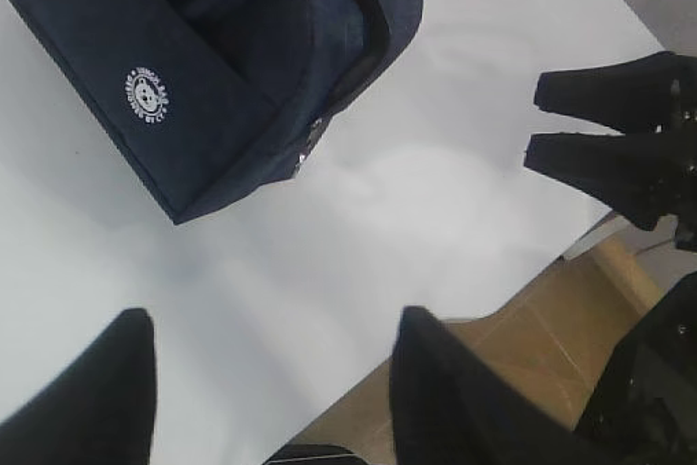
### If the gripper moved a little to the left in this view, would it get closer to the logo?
Yes

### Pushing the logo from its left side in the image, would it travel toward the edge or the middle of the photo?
The middle

